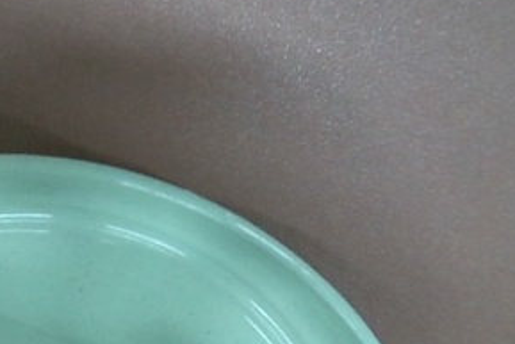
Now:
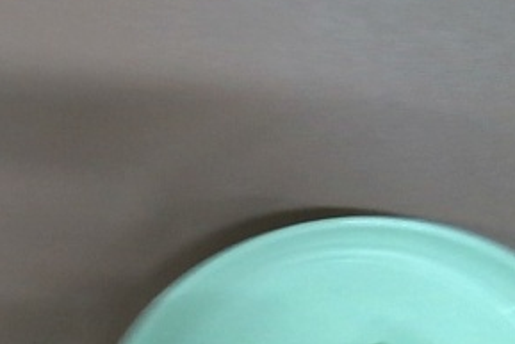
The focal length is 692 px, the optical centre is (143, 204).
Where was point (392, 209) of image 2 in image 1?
[173, 175]
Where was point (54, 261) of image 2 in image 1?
out of view
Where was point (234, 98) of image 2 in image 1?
out of view
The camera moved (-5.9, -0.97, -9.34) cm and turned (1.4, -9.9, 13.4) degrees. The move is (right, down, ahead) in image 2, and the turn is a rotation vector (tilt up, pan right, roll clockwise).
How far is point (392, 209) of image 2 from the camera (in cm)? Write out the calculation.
Match in image 1: (173, 175)
Lens distortion: small
Corrected for the turn = (173, 175) rotated by (-1.4, 9.9, -13.4) degrees = (288, 171)
Disparity in x = 288 − 392 = -104 px
Pixels from centre = 288 − 143 = 145 px
Depth = (focal length × move right − pixels from centre × move ahead) / disparity = (692 × (-5.9) − 145 × (-9.34)) / (-104) = (-4082.8 − (-1354.3)) / (-104) = -2728.5 / (-104) = 26.2 cm
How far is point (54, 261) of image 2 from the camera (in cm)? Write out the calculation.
Match in image 1: out of view, so can't triangulate
Depth by eye ≈ 28.2 cm
